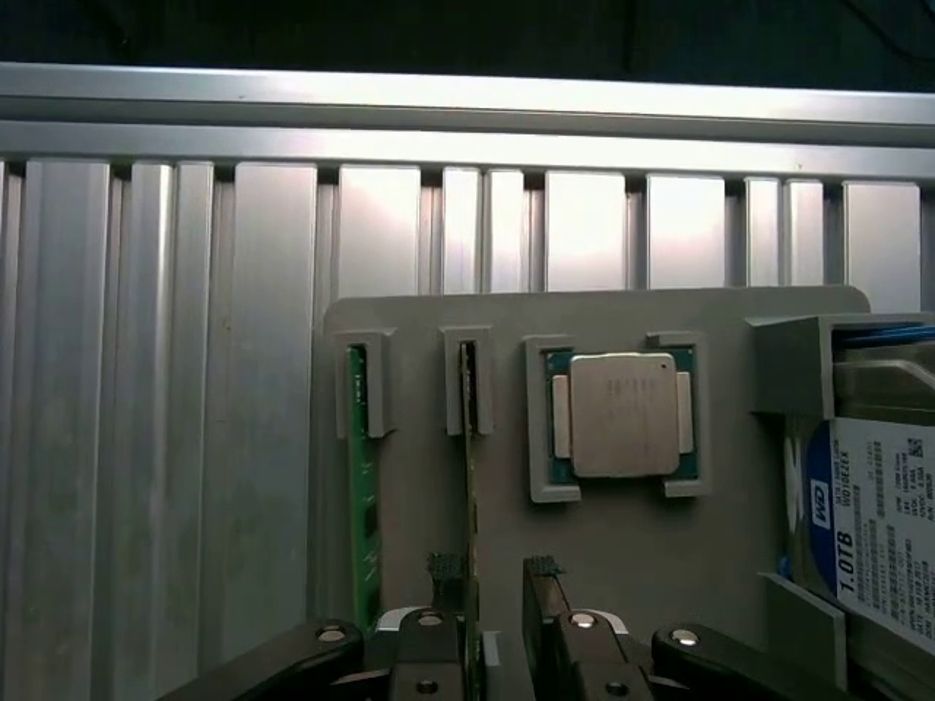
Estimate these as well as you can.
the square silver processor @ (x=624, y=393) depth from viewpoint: 20 cm
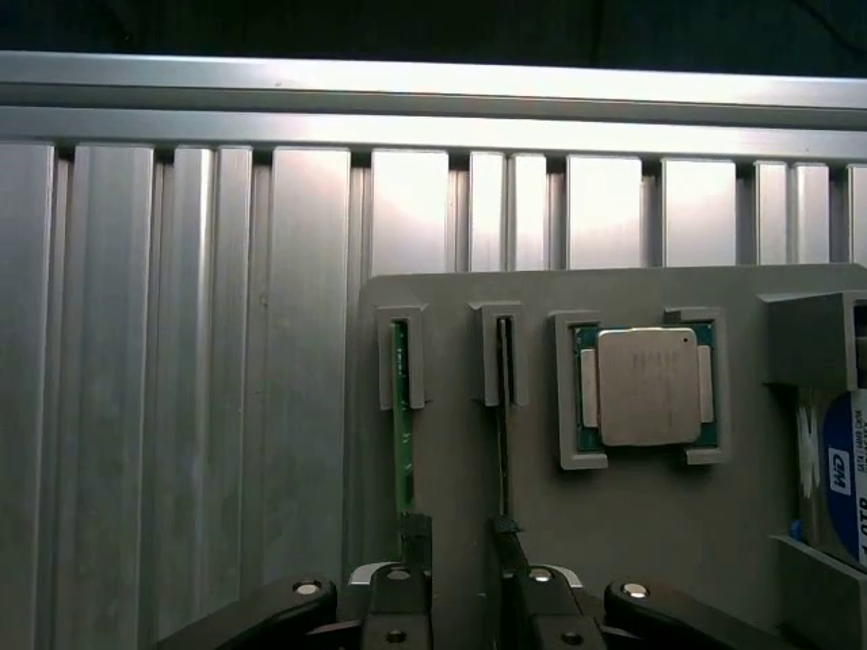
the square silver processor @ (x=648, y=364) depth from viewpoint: 19 cm
